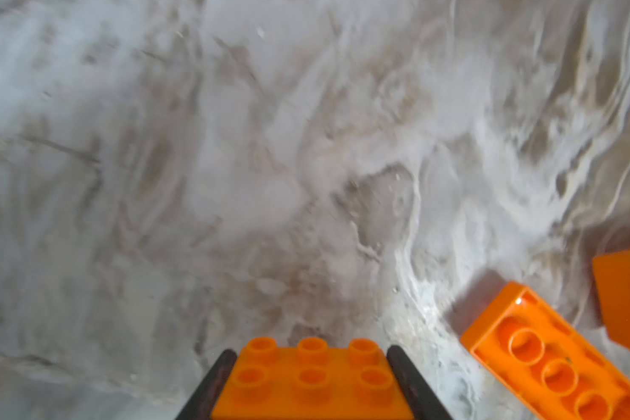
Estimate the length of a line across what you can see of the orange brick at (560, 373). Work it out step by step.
True size ≈ 3.1 cm
Opposite edges: (529, 408), (589, 344)
Apparent size = √((589 - 529)² + (408 - 344)²) = 88 px
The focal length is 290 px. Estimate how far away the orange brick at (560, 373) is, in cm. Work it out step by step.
Distance from the camera = focal length × true size / apparent size = 290 × 3.1 / 88 = 10.2 cm
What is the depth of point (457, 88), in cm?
11.9
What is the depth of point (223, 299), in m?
0.13
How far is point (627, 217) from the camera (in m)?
0.12
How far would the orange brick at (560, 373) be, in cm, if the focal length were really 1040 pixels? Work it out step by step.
Distance from the camera = focal length × true size / apparent size = 1040 × 3.1 / 88 = 36.6 cm
